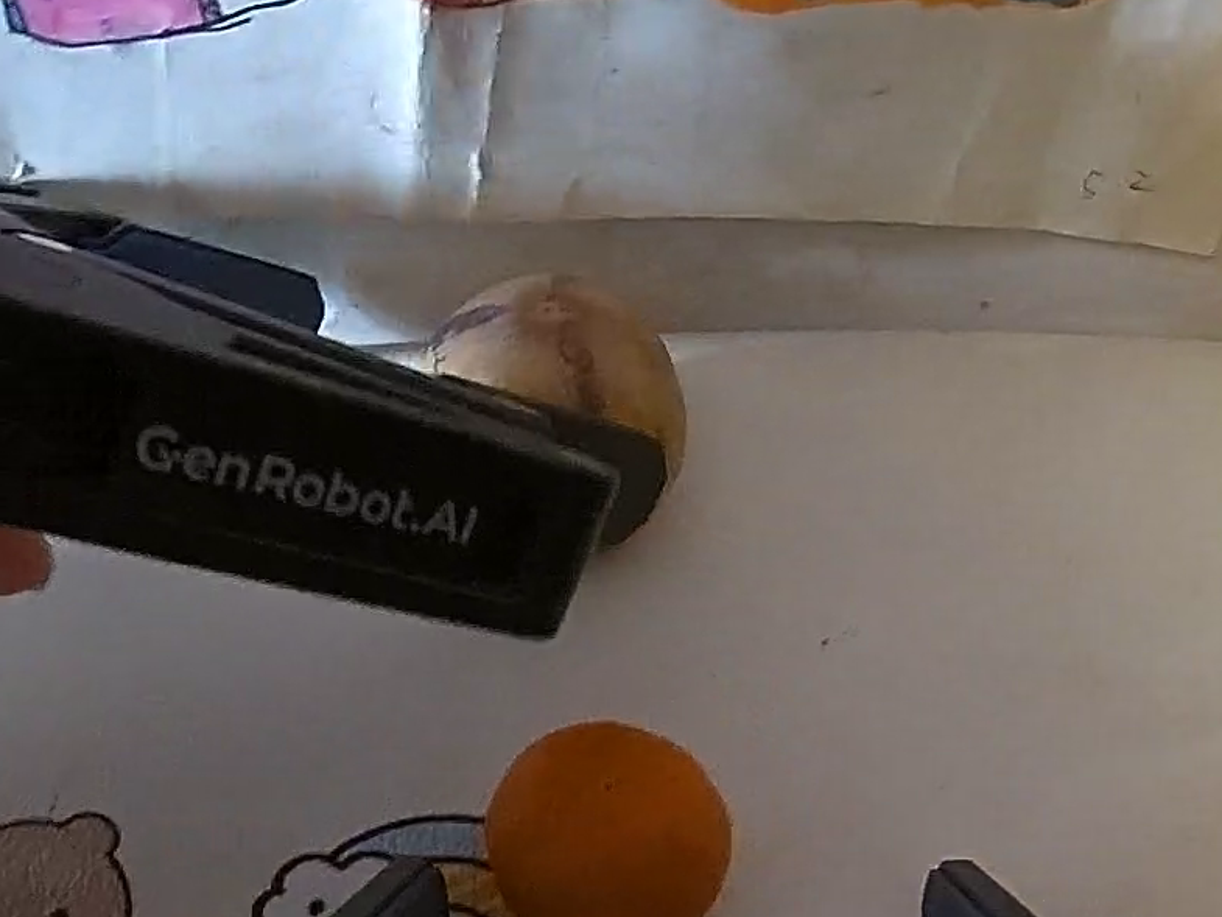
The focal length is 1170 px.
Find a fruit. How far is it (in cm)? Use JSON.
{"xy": [568, 355], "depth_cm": 19.1}
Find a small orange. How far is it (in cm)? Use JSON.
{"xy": [606, 836], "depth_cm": 15.1}
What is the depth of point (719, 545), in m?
0.217
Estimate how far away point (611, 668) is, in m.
0.197
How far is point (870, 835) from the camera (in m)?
0.181
